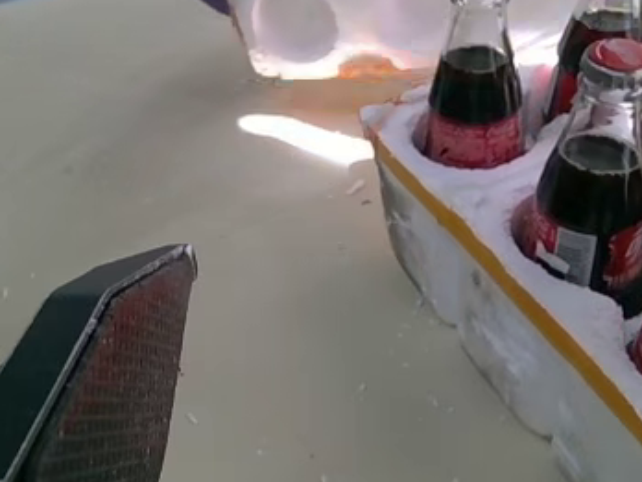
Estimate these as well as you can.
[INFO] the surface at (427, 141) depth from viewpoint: 0.377 meters.
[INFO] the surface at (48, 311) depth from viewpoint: 0.076 meters.
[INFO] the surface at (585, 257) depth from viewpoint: 0.295 meters.
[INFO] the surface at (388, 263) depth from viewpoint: 0.453 meters.
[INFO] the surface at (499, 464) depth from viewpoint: 0.347 meters.
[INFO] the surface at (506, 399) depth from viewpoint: 0.361 meters.
